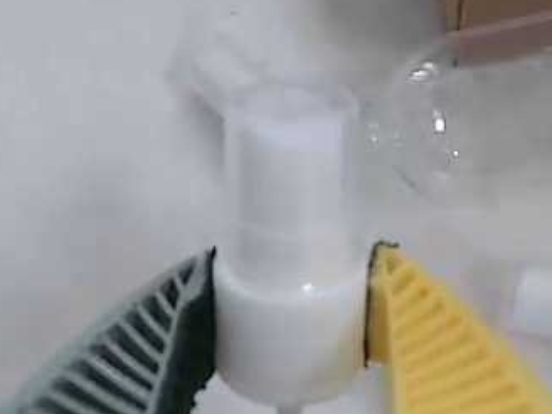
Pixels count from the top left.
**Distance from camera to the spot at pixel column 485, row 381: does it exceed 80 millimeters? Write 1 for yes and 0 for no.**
1

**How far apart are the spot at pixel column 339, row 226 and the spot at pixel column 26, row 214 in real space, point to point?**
That's roughly 12.9 centimeters.

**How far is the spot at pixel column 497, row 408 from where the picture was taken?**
9.3 centimeters, roughly.

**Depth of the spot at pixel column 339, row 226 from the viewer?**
Estimated at 11.5 centimeters.

